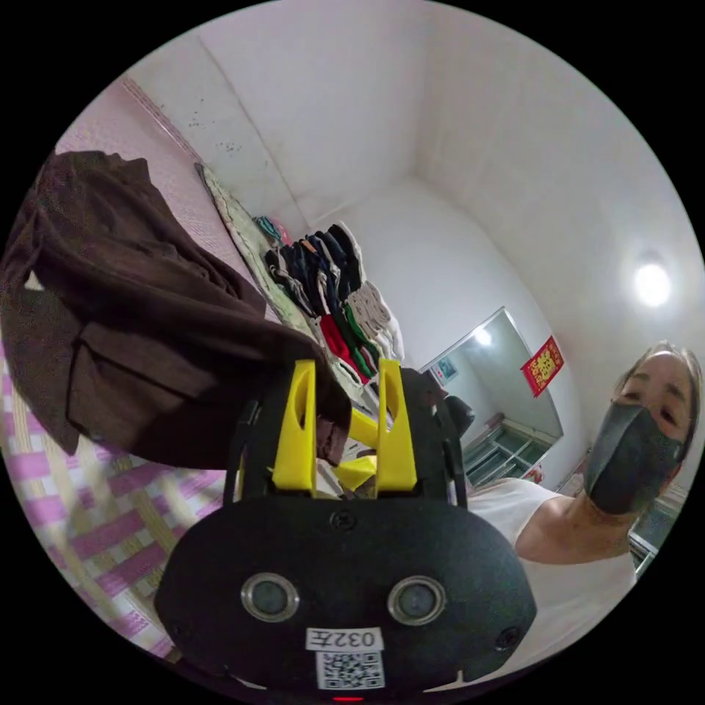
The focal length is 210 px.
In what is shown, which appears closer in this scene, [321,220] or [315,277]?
[315,277]

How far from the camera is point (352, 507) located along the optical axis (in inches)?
1.92

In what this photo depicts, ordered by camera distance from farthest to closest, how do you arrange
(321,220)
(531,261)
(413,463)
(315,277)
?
(321,220)
(531,261)
(315,277)
(413,463)

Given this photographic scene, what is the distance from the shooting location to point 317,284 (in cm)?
103.7

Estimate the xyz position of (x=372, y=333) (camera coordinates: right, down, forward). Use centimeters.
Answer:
(6.7, -11.2, 84.5)

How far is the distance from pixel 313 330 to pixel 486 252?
2.165 meters

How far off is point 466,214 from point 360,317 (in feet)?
7.283

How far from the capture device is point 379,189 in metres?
2.015

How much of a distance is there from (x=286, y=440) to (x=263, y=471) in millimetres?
15

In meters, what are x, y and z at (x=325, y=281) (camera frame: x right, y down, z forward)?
(-0.162, -0.414, 1.038)

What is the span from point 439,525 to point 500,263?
2.636 metres

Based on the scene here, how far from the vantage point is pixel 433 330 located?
192.9 cm

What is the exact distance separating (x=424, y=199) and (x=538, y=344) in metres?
2.135

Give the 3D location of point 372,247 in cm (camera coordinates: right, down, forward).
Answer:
(17.4, -120.3, 200.7)

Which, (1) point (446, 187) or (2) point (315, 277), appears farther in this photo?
(1) point (446, 187)

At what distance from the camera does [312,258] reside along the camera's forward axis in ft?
3.144

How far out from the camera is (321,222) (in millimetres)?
2098

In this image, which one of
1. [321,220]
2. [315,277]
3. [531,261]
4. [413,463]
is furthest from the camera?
[321,220]

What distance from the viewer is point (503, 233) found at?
1.618 m

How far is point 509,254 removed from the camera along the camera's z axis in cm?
174.7

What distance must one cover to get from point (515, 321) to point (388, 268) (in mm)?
1489

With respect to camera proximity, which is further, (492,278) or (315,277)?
(492,278)

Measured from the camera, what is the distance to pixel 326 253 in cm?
95.2
